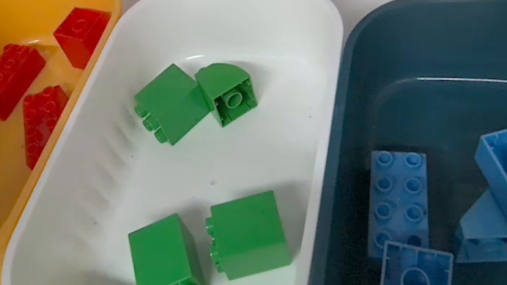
**Question:** When the wrist drifts left in the image from above the small blue brick at (396, 169), is it going toward or away from the green brick at (245, 224)?
Options: toward | away from
**Answer:** toward

**Question:** Answer false or true: the small blue brick at (396, 169) is to the right of the green brick at (245, 224).
Options: true | false
**Answer:** true

